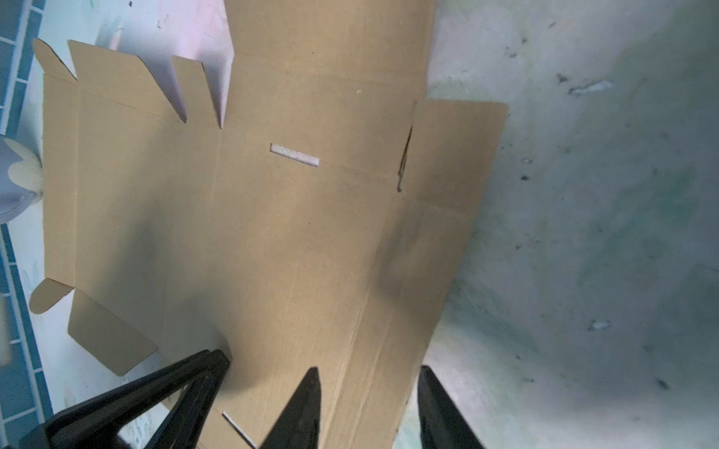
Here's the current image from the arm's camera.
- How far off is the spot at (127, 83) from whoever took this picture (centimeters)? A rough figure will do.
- Approximately 19cm.
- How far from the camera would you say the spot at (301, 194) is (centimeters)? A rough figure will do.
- Approximately 14cm.
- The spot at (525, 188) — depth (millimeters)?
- Approximately 100mm.
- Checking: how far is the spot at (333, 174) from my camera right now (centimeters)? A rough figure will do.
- Approximately 13cm.
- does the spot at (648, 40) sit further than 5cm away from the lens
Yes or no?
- Yes.
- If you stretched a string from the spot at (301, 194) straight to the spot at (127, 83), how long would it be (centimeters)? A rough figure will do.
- Approximately 18cm.
